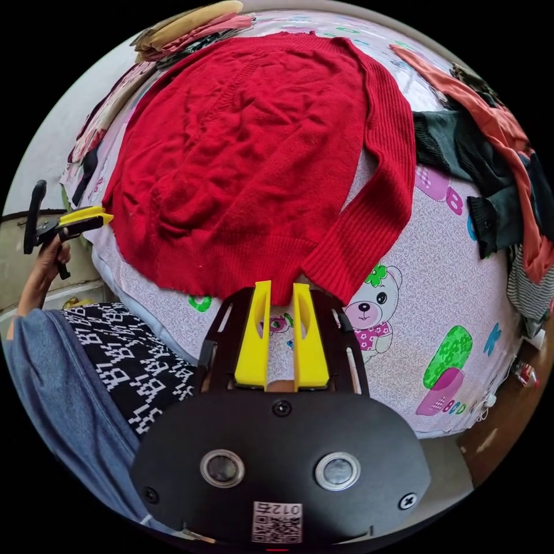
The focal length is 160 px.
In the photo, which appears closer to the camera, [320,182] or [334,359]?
[334,359]

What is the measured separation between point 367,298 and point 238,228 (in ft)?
0.547

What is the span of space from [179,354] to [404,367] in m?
0.359

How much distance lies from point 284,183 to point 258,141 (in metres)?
0.075

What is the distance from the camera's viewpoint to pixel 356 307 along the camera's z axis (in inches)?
6.86

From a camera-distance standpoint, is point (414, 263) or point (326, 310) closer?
point (326, 310)

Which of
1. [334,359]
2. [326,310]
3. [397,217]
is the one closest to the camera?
[334,359]

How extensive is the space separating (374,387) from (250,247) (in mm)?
262

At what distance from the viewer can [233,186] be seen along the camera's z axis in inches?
6.71

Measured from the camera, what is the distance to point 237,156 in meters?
0.162

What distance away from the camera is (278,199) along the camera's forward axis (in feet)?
0.523

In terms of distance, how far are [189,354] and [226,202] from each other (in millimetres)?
224

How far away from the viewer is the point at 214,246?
17.7cm

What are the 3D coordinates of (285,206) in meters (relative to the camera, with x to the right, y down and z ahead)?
(0.011, -0.080, 0.163)

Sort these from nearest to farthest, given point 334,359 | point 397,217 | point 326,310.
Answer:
1. point 334,359
2. point 326,310
3. point 397,217

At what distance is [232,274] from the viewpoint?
0.582ft

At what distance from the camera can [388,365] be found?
17.6cm

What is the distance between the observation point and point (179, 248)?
18.8 centimetres

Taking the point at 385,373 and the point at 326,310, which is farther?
the point at 385,373

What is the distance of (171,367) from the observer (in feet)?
0.635

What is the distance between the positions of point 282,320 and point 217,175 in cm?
19.6

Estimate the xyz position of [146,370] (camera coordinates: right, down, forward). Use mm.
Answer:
(-174, 121, 157)

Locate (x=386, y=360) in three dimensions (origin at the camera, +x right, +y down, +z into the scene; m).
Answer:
(0.155, 0.109, 0.176)
